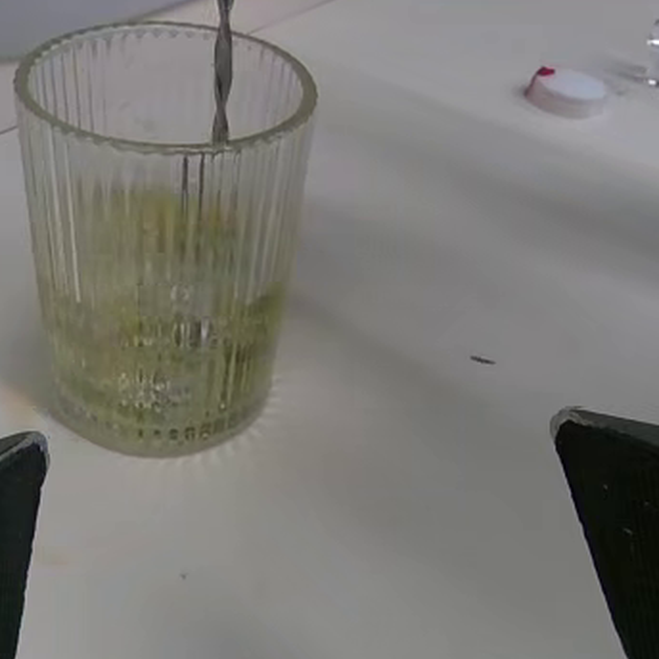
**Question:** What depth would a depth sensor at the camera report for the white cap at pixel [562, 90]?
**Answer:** 0.392 m

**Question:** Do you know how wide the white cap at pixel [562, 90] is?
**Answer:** 0.039 m

